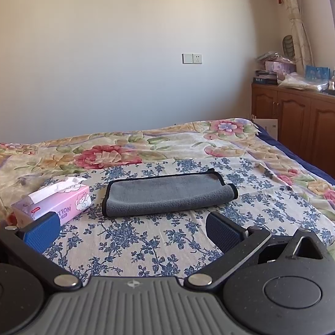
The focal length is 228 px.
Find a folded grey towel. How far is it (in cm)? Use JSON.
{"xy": [167, 194], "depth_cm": 53.6}
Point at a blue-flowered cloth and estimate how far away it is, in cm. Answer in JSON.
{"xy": [147, 237], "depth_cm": 40.4}
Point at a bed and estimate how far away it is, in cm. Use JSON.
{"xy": [101, 145], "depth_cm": 102.7}
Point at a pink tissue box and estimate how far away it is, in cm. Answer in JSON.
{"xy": [54, 204], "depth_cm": 42.5}
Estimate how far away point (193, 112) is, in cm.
190.7
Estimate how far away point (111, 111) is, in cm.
185.5
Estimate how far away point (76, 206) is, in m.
0.473
